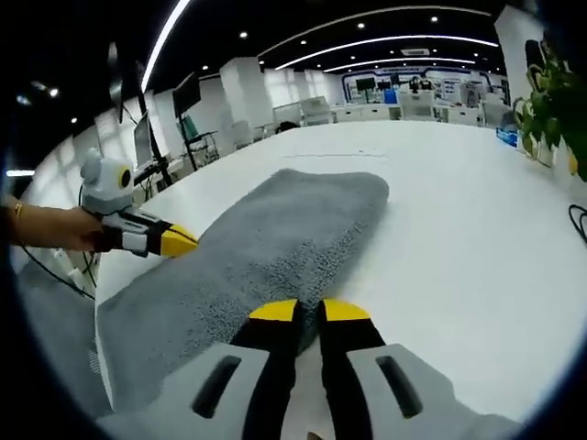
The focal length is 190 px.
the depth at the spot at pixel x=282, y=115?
The spot at pixel x=282, y=115 is at a depth of 110.0 inches.
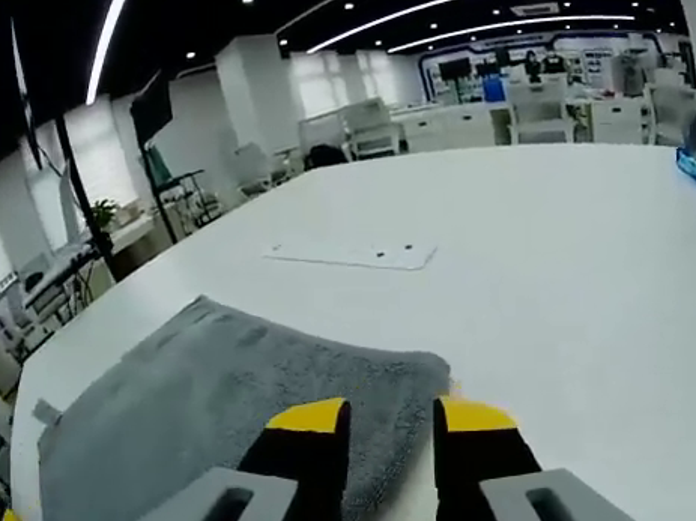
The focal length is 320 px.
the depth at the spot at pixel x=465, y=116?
The spot at pixel x=465, y=116 is at a depth of 88.6 inches.
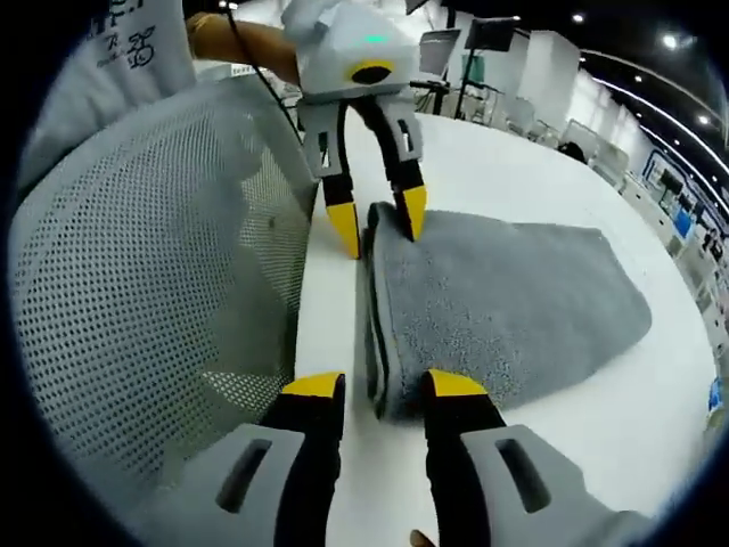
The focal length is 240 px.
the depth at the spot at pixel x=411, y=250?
The spot at pixel x=411, y=250 is at a depth of 7.7 inches.
